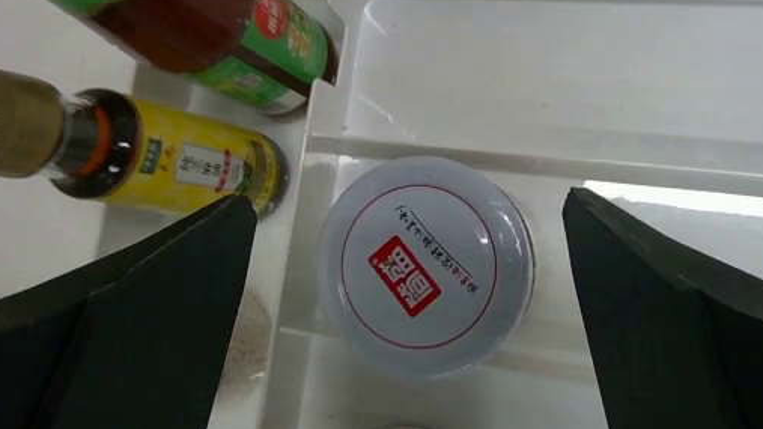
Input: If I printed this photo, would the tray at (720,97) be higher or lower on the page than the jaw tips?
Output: Higher.
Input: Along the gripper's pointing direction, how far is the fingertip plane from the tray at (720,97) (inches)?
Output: 3.3 inches.
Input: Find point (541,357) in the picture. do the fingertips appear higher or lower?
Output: Higher.
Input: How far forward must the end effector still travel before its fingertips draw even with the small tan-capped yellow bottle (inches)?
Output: 1.3 inches.
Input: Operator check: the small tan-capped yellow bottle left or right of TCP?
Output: Left.
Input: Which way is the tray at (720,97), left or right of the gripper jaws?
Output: Right.
